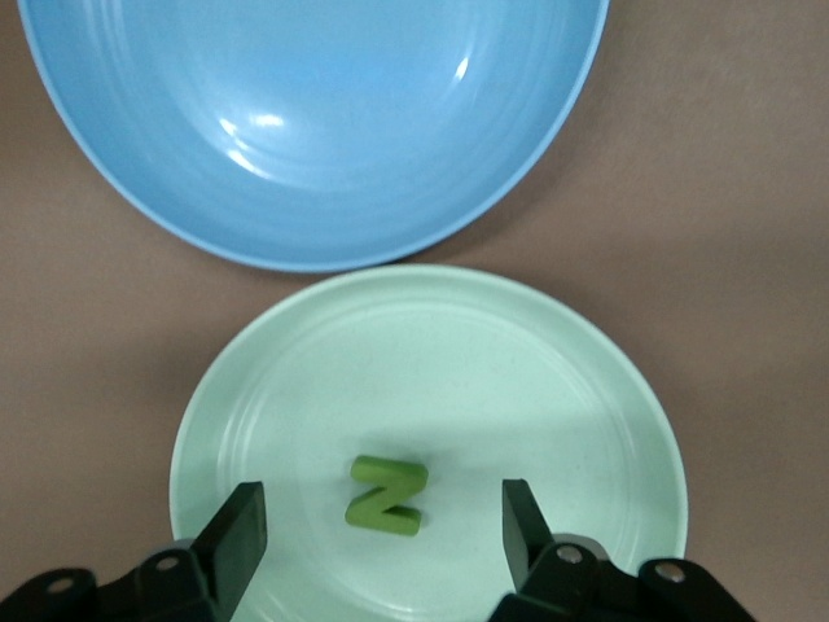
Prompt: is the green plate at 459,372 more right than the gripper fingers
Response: Yes

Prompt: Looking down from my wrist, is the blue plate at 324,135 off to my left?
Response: Yes

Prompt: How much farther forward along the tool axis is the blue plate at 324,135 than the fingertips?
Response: It's 4.5 cm.

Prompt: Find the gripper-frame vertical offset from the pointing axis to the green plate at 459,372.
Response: Shift 3.1 cm up.

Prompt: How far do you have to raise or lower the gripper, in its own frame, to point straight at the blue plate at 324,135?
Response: It's 12.4 cm up in the gripper's frame.

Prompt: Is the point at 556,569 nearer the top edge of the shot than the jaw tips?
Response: No.

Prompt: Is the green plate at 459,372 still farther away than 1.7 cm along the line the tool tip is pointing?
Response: Yes

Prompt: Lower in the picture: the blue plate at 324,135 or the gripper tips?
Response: The gripper tips are lower in the picture.

